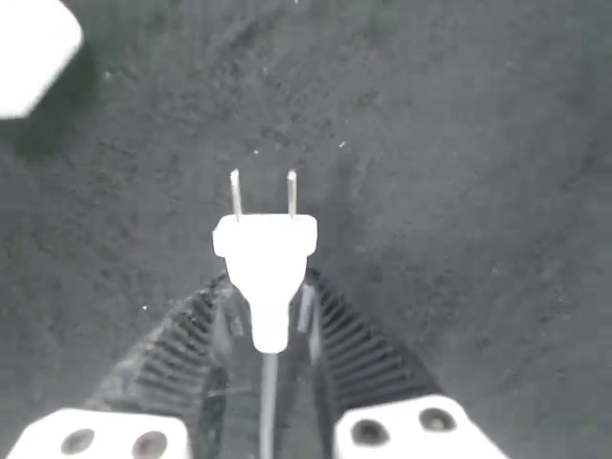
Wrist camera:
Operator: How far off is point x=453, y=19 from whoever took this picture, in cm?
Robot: Point x=453, y=19 sits about 11.2cm away.
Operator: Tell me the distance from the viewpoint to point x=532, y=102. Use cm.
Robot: Estimated at 12.0cm.
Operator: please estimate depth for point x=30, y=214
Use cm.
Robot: Close to 12.4cm.
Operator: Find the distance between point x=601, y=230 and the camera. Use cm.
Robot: About 13.3cm.
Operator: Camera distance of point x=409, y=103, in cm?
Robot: It's about 11.8cm away.
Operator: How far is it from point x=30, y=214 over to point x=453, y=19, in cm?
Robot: About 12.7cm, straight-line.
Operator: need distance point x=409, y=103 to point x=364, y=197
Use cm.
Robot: Looks like 2.8cm.
